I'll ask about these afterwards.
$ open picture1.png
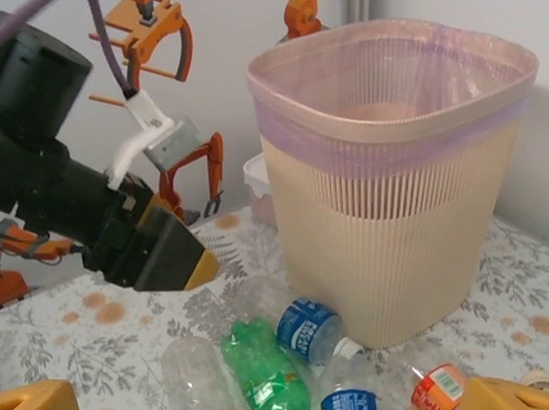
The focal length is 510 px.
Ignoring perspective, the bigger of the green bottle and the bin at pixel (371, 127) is the bin.
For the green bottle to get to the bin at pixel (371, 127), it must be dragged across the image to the right.
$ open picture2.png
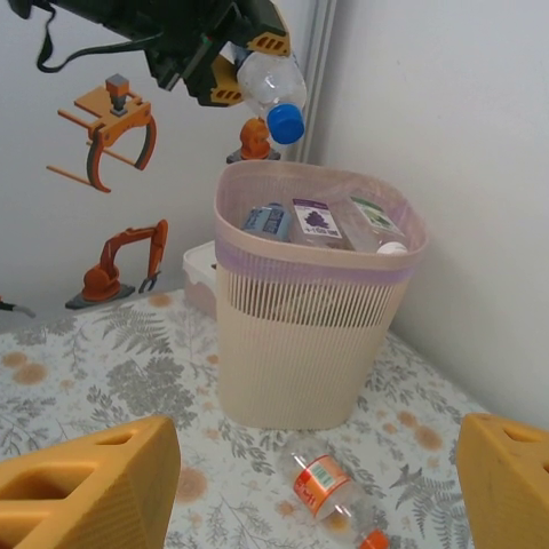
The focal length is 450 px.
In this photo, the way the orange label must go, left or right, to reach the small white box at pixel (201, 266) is left.
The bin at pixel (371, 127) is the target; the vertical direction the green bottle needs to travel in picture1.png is up.
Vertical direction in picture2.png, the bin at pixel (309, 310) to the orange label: down.
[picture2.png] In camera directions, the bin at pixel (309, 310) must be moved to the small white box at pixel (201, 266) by 19 centimeters to the left, 5 centimeters up and 28 centimeters forward.
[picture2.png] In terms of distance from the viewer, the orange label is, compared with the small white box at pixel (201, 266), closer.
